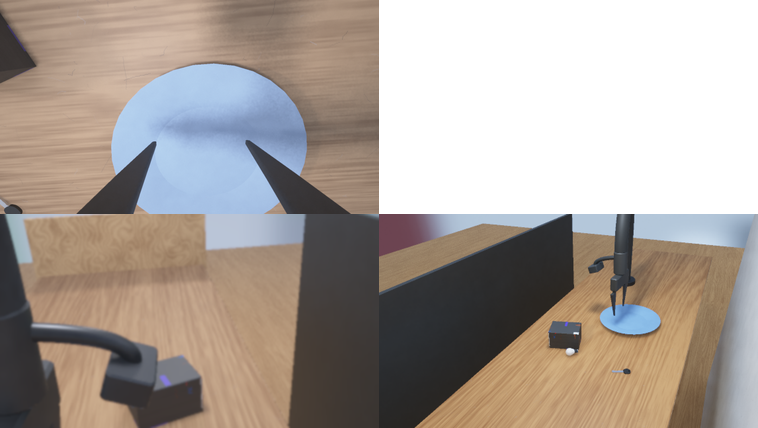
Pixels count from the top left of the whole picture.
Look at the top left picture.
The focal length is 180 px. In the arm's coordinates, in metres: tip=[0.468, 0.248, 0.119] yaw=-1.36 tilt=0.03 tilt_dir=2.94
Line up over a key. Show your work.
Key: pixel (10, 207)
Where the gripper would land: (199, 125)
Error right in the picture ≈ -0.255 m
Error up in the picture ≈ -0.123 m
Picture right, in the arm's axes = (cos(yaw), sin(yaw)) = (cos(-1.36), sin(-1.36)) = (0.209, -0.978)
Picture up, in the arm's axes = (-sin(yaw), cos(yaw)) = (0.978, 0.209)
Move = error right × picture right + error up × picture up = -0.255 × (0.209, -0.978) + (-0.123) × (0.978, 0.209) = (-0.174, 0.224) m
Target = tip + move = (0.468, 0.248) + (-0.174, 0.224) = (0.294, 0.472) m
Distance to move = √((-0.174)² + 0.224²) = 0.284 m
Lined up before the move (within 0.02 m)? 0.284 ≥ 0.02, so no
